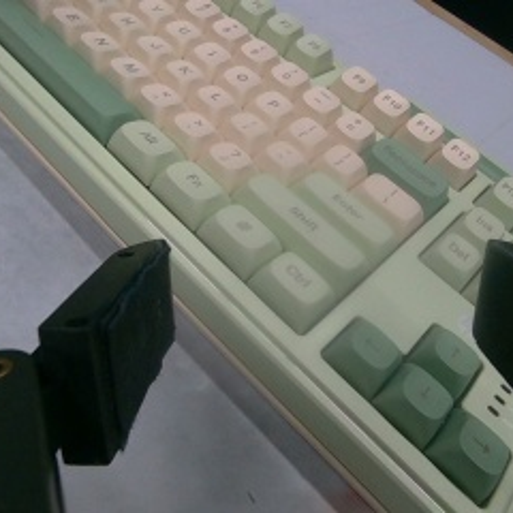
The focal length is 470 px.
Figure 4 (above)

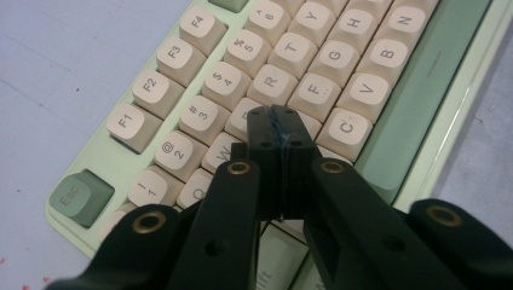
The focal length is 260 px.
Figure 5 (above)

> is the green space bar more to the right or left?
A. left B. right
B.
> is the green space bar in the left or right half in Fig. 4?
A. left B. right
A.
